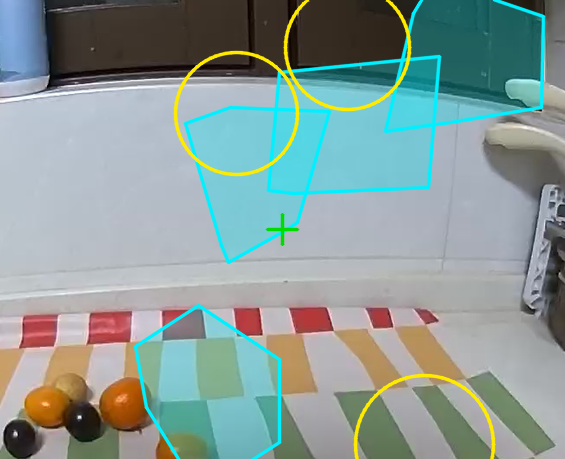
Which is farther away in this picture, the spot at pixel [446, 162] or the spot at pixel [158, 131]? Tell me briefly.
It would be the spot at pixel [446, 162].
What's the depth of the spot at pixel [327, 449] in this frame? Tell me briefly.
I'd estimate 35.9 cm.
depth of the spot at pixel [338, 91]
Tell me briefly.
53.8 cm or so.
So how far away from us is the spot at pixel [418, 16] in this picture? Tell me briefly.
60.6 cm from the camera.
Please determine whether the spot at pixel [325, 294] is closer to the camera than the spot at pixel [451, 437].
No.
